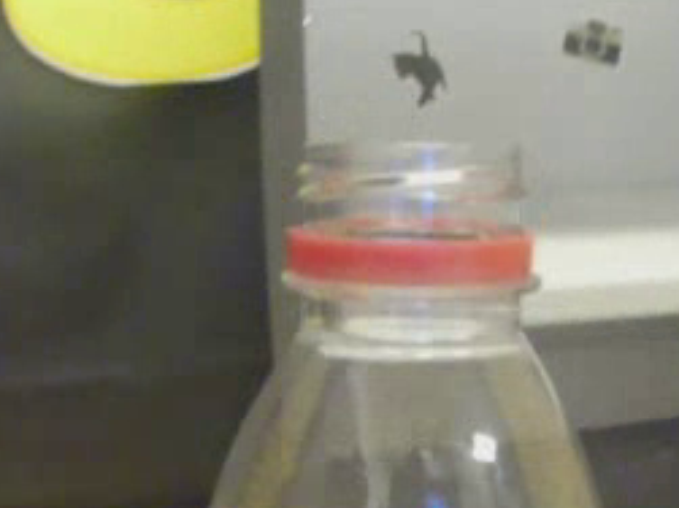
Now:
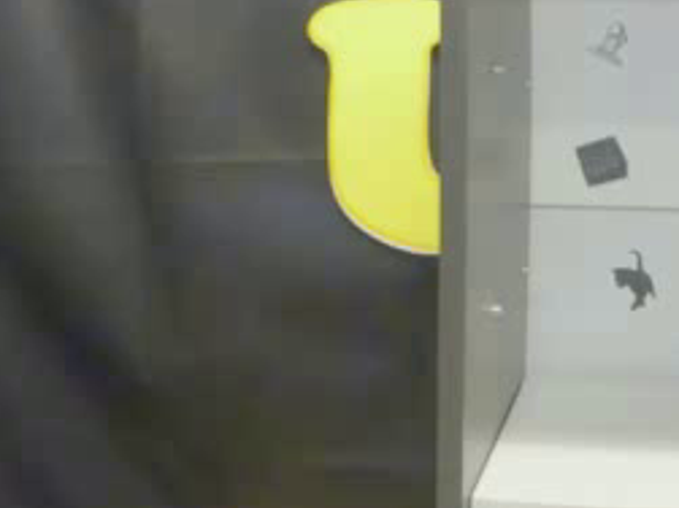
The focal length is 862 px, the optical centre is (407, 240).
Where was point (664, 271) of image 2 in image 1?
[453, 56]
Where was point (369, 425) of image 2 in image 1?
[77, 328]
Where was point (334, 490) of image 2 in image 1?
[47, 420]
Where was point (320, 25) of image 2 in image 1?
out of view
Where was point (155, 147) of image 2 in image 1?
out of view
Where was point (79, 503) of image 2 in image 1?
out of view
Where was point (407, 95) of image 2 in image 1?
out of view
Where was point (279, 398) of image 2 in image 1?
out of view
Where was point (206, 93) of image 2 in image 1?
out of view
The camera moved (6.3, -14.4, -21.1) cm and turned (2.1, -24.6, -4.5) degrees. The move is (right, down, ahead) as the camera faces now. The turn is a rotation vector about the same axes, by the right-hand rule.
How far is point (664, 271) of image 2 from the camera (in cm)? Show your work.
In image 1: (453, 56)
Lens distortion: too large to triangulate
Depth by eye ≈ 74.5 cm
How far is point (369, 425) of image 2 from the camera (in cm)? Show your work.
In image 1: (77, 328)
Lens distortion: too large to triangulate
Depth by eye ≈ 98.3 cm
